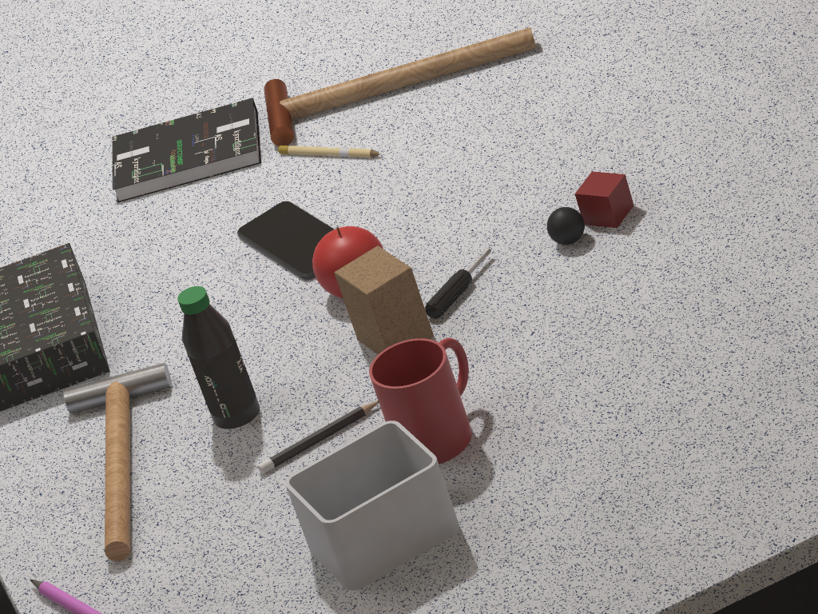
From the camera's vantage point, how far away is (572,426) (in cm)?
336.8

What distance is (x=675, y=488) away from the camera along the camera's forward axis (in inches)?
127.87

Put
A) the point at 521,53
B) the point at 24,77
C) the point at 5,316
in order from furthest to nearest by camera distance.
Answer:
the point at 24,77
the point at 521,53
the point at 5,316

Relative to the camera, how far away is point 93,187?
13.059 ft

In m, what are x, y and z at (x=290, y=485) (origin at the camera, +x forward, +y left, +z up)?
(3.271, 0.113, -0.169)

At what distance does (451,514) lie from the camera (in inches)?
128.81

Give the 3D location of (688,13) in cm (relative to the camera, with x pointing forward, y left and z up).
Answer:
(393.4, -31.9, 33.4)

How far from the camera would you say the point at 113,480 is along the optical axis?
11.347 feet

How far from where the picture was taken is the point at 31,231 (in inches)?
155.06

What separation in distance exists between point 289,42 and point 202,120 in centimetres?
19.0

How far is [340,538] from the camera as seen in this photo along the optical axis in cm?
321.8

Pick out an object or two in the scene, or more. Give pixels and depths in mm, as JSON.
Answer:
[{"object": "ball", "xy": [565, 225], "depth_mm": 3597}, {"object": "bin", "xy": [372, 504], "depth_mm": 3219}]

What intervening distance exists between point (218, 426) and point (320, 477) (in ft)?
0.846

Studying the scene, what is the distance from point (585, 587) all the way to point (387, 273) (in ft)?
1.587

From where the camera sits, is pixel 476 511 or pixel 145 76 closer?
pixel 476 511

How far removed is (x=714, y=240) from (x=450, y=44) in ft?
1.923

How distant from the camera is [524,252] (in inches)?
143.09

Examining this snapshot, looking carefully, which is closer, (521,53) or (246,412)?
(246,412)
